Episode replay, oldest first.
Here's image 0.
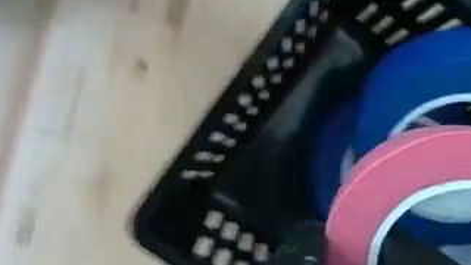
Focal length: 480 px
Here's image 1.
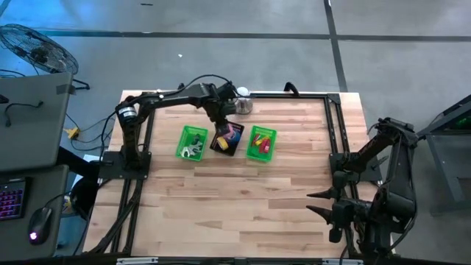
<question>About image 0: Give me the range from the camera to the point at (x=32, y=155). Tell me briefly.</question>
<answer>Around 185 millimeters.</answer>
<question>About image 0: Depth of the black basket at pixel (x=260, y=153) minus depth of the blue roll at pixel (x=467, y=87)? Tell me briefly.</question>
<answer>By about 66 millimeters.</answer>
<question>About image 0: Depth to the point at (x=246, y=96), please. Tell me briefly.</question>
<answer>Around 144 millimeters.</answer>
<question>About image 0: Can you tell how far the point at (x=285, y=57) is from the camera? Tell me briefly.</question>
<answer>Looks like 153 millimeters.</answer>
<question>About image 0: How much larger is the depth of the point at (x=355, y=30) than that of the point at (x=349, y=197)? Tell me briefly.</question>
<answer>83 millimeters.</answer>
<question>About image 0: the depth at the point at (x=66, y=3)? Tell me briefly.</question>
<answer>Close to 185 millimeters.</answer>
